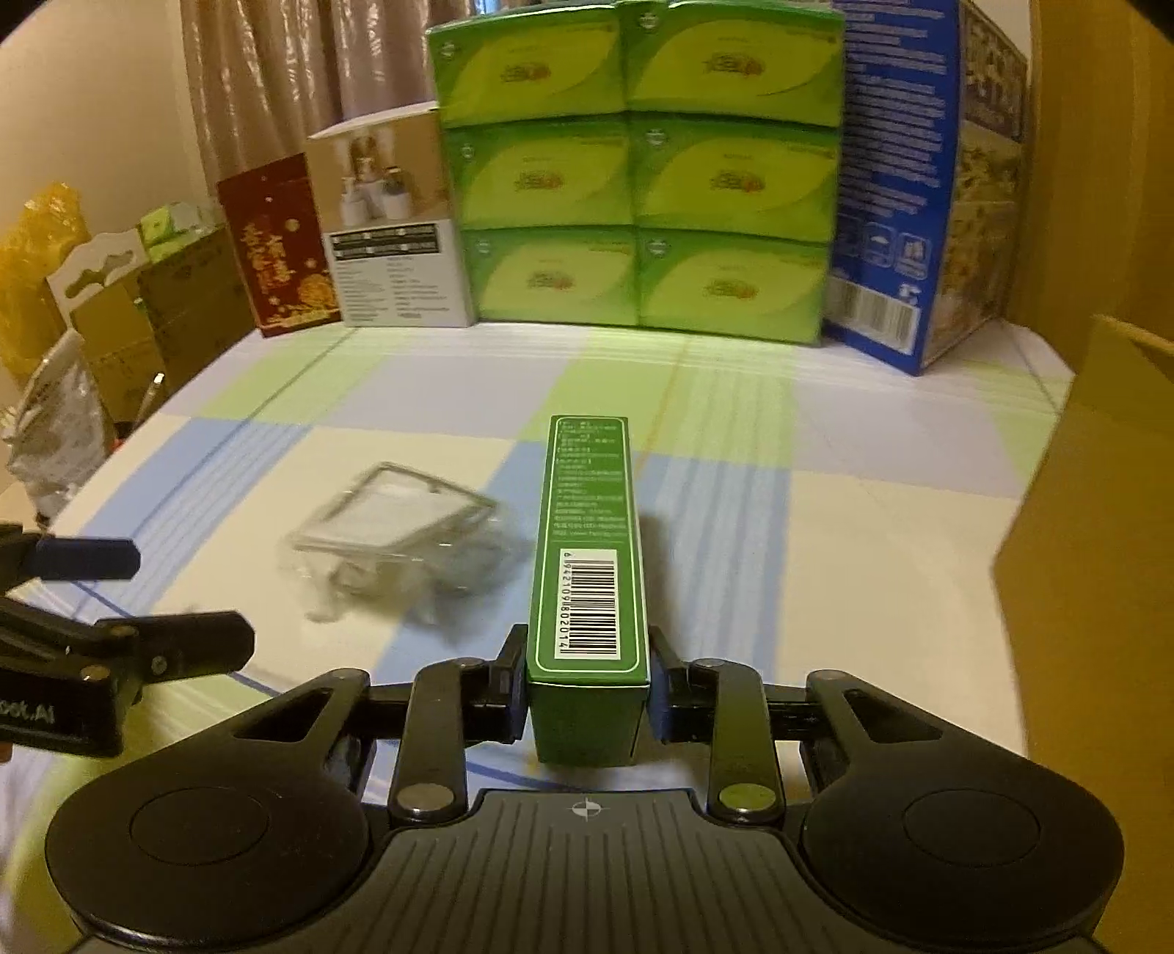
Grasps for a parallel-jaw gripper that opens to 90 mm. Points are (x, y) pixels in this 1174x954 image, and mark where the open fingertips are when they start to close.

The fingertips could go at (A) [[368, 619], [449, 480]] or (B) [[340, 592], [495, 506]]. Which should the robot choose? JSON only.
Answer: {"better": "A", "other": "finger_hits_object"}

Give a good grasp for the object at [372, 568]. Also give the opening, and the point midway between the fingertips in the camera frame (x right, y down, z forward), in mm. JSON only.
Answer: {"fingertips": [[307, 599], [497, 515]], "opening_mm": 90, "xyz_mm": [-76, 21, 222]}

